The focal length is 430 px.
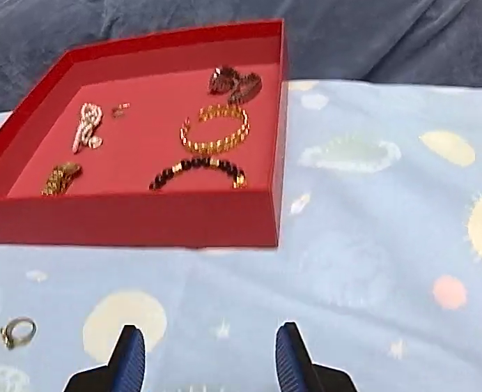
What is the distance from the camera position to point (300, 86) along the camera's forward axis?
0.392m

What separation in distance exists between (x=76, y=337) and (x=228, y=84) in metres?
0.264

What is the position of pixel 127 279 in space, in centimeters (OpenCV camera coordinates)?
(-7.1, 5.2, 25.8)

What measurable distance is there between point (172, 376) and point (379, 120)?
9.78 inches

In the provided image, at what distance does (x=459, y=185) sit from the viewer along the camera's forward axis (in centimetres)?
27.6

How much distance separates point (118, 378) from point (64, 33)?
3.071ft

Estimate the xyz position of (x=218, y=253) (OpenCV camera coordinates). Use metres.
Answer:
(-0.014, 0.035, 0.263)

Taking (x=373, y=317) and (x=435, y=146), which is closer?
(x=373, y=317)

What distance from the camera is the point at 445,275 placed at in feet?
0.743

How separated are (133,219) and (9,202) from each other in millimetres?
88

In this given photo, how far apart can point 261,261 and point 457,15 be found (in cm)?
70.8

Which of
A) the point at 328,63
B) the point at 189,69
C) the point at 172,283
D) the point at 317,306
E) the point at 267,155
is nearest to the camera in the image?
the point at 317,306

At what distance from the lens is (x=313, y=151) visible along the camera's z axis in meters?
0.315

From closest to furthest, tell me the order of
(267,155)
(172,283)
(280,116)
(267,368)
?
(267,368) → (172,283) → (280,116) → (267,155)

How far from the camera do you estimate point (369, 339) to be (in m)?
0.208

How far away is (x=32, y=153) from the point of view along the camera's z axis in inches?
14.75

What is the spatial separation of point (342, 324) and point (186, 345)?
0.085 meters

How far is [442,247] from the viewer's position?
0.240 metres

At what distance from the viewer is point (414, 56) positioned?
0.748 meters

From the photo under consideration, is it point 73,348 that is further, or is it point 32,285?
point 32,285

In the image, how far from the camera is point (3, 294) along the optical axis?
0.259m

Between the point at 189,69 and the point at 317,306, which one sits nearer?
the point at 317,306

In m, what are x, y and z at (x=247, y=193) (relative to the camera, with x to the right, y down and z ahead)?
(0.003, -0.001, 0.228)
